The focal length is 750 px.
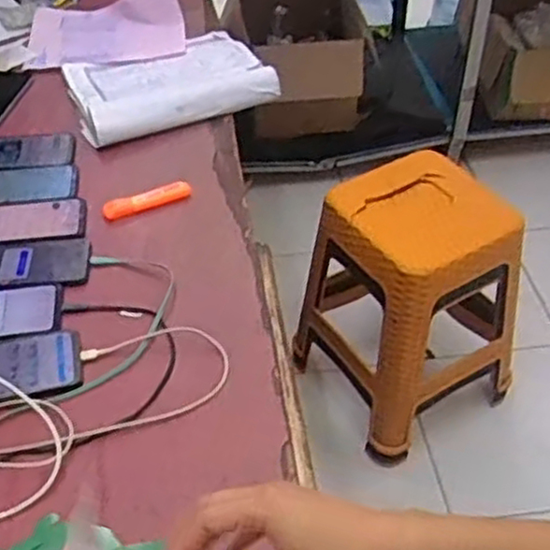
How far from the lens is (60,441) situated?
0.721 metres

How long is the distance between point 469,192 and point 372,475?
2.275ft

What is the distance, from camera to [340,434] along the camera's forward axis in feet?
5.871

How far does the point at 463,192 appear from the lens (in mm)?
1575

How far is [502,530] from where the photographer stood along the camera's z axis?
0.434 m

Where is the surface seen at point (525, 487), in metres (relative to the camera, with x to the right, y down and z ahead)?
(0.593, 0.504, 1.834)

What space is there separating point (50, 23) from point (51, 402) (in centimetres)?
89.7

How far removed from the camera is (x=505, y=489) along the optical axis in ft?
6.012

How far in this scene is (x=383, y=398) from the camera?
1.550 m

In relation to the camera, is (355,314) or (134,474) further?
(355,314)

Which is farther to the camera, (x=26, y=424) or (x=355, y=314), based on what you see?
(x=355, y=314)

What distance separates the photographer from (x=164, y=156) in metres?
1.056

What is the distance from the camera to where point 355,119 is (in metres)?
2.360

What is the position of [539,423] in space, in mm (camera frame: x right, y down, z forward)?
(637, 357, 1858)

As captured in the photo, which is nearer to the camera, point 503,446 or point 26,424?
point 26,424

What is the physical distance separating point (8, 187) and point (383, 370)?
83.0cm

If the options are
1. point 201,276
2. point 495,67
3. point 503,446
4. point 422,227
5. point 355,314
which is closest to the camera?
point 201,276

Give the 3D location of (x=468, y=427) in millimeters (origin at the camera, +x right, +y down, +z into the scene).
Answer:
(461, 365, 1836)

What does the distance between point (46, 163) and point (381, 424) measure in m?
0.902

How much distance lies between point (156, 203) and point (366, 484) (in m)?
1.041

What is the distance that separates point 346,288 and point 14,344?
1.037m

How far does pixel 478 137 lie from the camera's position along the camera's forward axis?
8.059 feet

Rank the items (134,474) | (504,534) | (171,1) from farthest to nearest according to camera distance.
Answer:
(171,1), (134,474), (504,534)
